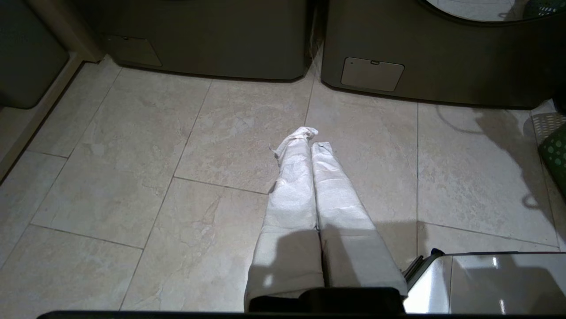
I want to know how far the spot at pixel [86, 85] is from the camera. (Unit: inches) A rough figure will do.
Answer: About 41 inches.
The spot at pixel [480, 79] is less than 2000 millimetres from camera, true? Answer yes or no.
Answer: Yes.
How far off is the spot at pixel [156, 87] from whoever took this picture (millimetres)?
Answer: About 1019 millimetres.
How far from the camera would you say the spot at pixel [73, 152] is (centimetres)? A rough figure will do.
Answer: About 91 centimetres.
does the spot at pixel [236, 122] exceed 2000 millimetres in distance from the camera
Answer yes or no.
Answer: No.
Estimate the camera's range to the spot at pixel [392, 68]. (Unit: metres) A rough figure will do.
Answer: About 0.82 metres.
